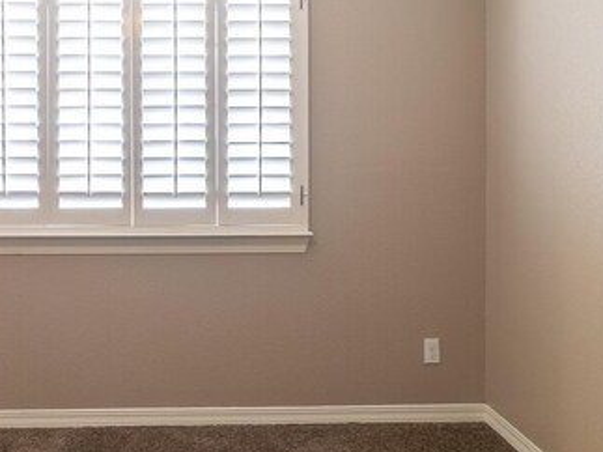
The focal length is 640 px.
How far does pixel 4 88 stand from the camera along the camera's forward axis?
110 inches

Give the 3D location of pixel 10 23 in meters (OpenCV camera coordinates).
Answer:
(-1.36, -0.95, 2.77)

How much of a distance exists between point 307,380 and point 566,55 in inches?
72.5

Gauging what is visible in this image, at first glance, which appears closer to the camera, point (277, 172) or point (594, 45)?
point (594, 45)

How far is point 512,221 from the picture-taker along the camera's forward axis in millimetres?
3142

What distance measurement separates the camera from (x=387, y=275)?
329 cm

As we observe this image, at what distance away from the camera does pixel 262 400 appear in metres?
3.22

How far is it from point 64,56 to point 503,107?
2073 mm

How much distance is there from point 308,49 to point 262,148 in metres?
0.53

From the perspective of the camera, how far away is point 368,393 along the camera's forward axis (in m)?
3.31

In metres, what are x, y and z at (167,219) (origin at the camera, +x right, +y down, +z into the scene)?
(-0.65, -0.03, 3.02)

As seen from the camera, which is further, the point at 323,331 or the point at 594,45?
the point at 323,331

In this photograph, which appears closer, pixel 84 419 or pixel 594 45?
pixel 594 45

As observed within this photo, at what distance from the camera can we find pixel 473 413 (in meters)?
3.42

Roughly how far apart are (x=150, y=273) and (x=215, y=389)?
2.15ft

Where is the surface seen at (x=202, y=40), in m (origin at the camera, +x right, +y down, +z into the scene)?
(-0.47, -0.88, 2.95)

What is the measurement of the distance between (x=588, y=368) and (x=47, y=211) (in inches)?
91.9

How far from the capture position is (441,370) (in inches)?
133

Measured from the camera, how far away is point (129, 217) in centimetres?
298

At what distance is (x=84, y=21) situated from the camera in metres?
2.83

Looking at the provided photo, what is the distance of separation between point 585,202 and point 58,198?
221 cm
